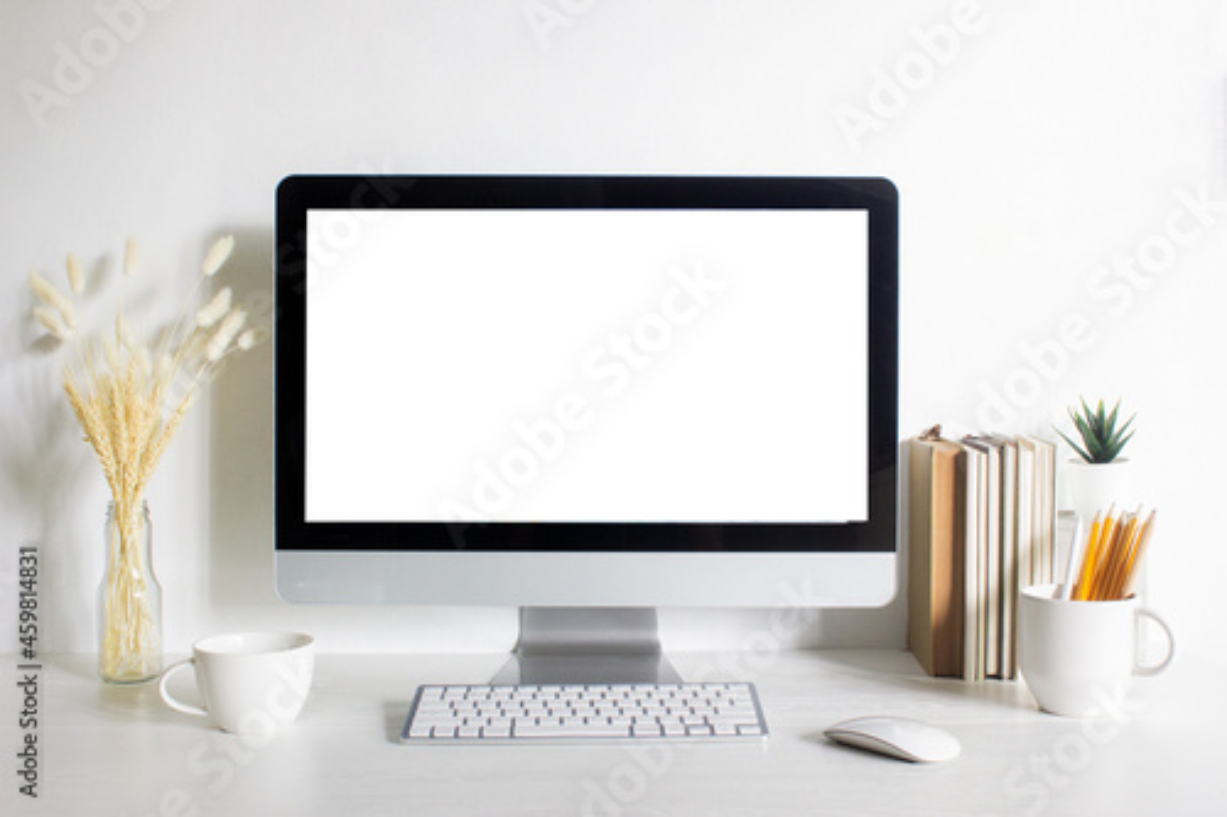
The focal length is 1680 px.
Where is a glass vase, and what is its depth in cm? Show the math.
Pixel: (128, 599)
Edge pixels: (128, 504), (131, 683)
Size in pixels = sqrt((131 - 128)^2 + (683 - 504)^2) = 179 px
Actual size: about 15.4 cm
Distance = focal length * actual size / size in pixels = 1680 * 15.4 / 179 = 144.5 cm
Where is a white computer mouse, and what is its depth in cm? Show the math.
Pixel: (896, 739)
Edge pixels: (828, 729), (958, 747)
Size in pixels = sqrt((958 - 828)^2 + (747 - 729)^2) = 131 px
Actual size: about 9.7 cm
Distance = focal length * actual size / size in pixels = 1680 * 9.7 / 131 = 124.4 cm
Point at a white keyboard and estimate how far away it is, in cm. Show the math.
Pixel: (582, 712)
Edge pixels: (406, 722), (759, 712)
Size in pixels = sqrt((759 - 406)^2 + (722 - 712)^2) = 353 px
Actual size: about 27.3 cm
Distance = focal length * actual size / size in pixels = 1680 * 27.3 / 353 = 129.9 cm
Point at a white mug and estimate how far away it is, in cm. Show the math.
Pixel: (1083, 648)
Edge pixels: (1019, 641), (1171, 658)
Size in pixels = sqrt((1171 - 1019)^2 + (658 - 641)^2) = 153 px
Actual size: about 12.1 cm
Distance = focal length * actual size / size in pixels = 1680 * 12.1 / 153 = 132.9 cm
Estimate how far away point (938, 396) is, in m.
1.56
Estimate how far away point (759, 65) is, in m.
1.54
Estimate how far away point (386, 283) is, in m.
1.41
